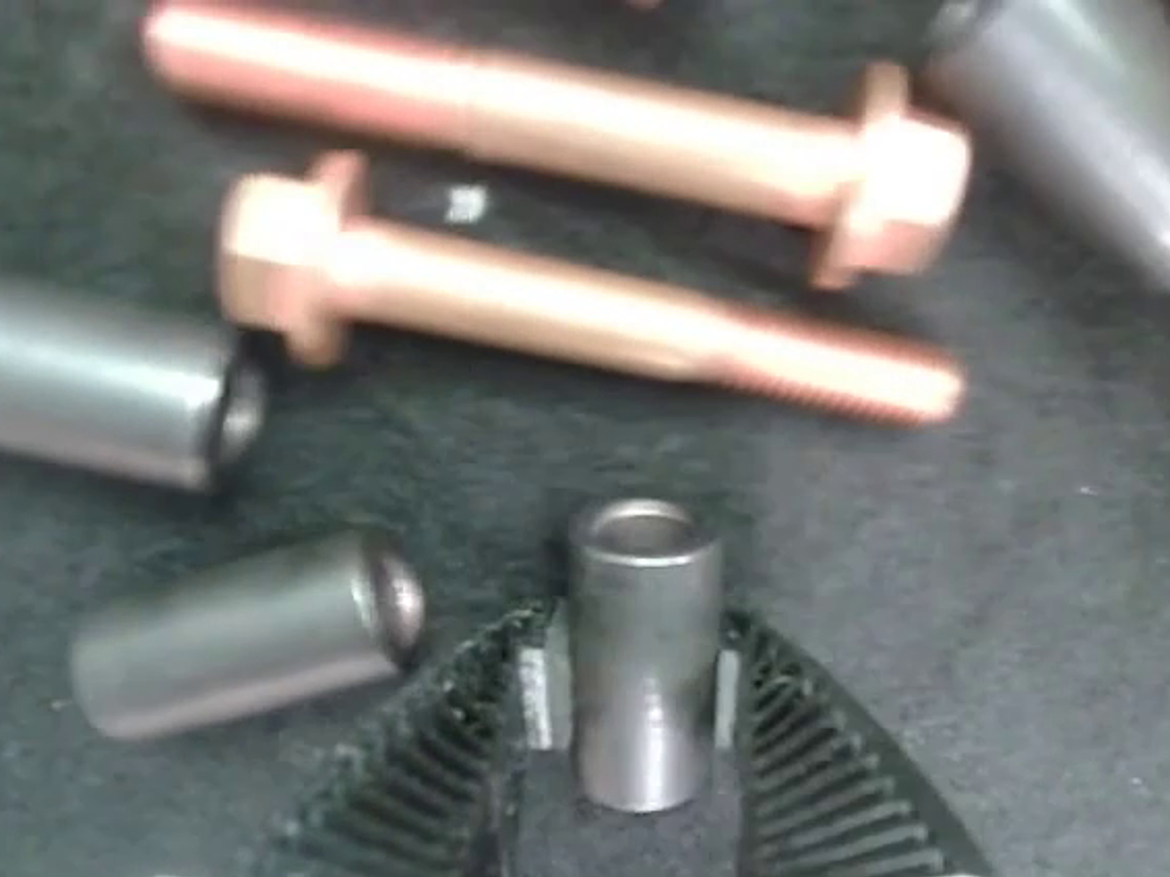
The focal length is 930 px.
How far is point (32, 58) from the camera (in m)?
0.12
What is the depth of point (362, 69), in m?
0.11
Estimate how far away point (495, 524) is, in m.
0.13
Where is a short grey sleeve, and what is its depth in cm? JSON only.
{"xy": [641, 569], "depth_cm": 11.1}
